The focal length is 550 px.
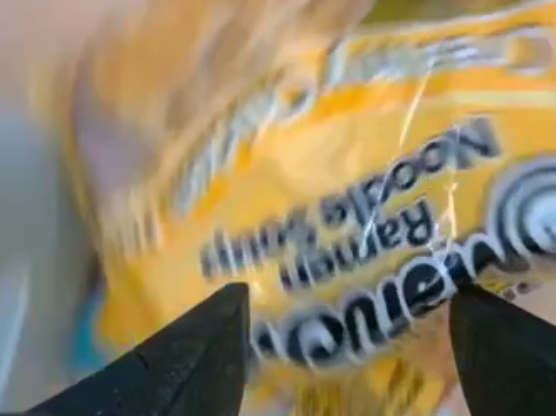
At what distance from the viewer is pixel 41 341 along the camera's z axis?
198 millimetres

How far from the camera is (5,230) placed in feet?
0.650

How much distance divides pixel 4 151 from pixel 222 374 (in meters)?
0.151

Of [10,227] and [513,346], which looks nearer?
[513,346]

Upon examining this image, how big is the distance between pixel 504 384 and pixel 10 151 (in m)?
0.179

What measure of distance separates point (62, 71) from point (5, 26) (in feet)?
0.088

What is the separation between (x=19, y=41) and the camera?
0.194 meters

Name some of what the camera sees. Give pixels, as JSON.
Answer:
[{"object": "yellow noodle packet", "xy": [393, 188]}]

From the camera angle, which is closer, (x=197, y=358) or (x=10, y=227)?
(x=197, y=358)

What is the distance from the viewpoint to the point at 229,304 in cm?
9.4

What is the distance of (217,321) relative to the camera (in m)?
0.086

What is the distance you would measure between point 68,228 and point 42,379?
5.6 centimetres

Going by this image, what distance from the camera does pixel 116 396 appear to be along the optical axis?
0.063m

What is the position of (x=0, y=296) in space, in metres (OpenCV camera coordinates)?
(-0.100, 0.032, 0.200)

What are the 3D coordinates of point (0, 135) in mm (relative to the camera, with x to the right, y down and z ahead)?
(-98, -26, 196)

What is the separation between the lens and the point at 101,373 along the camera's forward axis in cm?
6.9

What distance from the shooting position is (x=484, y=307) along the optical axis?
91 mm
